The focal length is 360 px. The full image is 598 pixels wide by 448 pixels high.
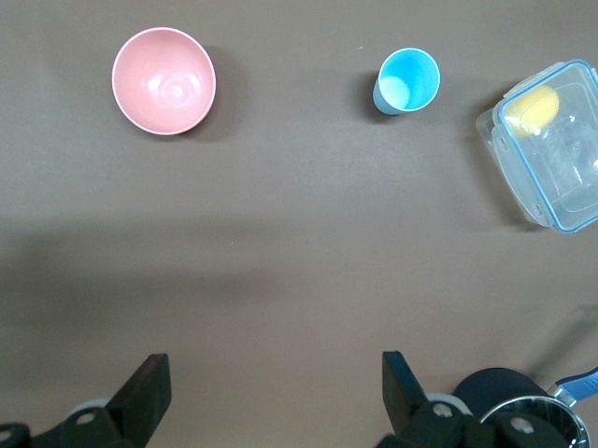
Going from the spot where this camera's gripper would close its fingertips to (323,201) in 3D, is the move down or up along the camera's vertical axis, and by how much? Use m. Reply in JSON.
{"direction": "up", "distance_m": 0.096}

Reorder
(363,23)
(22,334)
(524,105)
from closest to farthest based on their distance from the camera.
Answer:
1. (524,105)
2. (363,23)
3. (22,334)

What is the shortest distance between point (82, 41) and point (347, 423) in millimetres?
703

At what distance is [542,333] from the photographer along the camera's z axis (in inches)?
22.49

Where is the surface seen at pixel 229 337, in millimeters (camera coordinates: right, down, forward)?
(-112, 175, 562)

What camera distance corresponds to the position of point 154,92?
19.90 inches

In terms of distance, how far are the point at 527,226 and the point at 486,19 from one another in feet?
1.023

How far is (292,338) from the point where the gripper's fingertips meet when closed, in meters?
0.417

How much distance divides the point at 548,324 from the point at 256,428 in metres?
0.497

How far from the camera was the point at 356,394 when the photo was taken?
578mm

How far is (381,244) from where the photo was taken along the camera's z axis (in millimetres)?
550

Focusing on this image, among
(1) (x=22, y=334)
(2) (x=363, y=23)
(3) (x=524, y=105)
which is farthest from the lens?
(1) (x=22, y=334)

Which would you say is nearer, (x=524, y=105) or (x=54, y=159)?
(x=524, y=105)

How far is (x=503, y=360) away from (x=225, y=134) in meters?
0.560

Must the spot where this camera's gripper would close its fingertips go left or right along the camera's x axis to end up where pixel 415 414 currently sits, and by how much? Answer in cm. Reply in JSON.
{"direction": "right", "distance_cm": 4.4}

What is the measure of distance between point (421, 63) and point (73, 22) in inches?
19.12

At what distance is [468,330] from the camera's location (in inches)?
22.38

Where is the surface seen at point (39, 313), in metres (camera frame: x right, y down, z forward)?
(-0.403, 0.135, 0.552)

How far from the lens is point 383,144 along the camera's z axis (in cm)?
53.3

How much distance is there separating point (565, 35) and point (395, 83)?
10.09 inches

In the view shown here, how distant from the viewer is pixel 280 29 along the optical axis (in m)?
0.512

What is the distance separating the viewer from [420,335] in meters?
0.568

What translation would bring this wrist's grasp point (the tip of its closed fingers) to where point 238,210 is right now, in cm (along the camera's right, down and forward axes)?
(-8.2, -8.2, 37.6)

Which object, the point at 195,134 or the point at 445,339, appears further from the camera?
the point at 445,339

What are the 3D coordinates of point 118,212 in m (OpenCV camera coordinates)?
(-0.273, -0.020, 0.537)

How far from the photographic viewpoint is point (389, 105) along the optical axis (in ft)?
1.536

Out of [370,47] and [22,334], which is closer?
[370,47]
